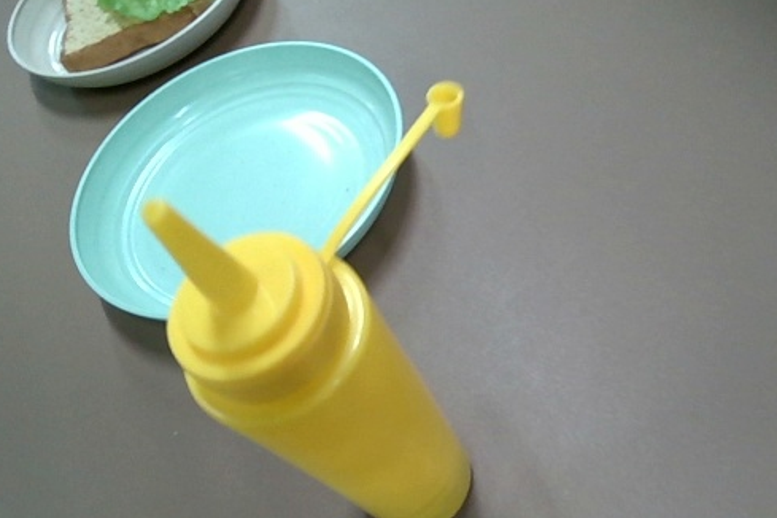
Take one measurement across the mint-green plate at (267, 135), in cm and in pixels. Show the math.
Physical size ≈ 19.7 cm
Opposite edges: (70, 242), (394, 95)
Apparent size = √((394 - 70)² + (242 - 95)²) = 356 px
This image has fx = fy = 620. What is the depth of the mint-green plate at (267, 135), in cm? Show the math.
Distance from the camera = focal length · physical size / apparent size = 620 · 19.7 / 356 = 34.3 cm
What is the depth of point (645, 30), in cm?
35.8
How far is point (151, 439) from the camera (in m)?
0.30
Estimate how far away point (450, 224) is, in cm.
32.2
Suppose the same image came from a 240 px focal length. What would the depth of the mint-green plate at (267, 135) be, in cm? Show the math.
Distance from the camera = focal length · physical size / apparent size = 240 · 19.7 / 356 = 13.3 cm
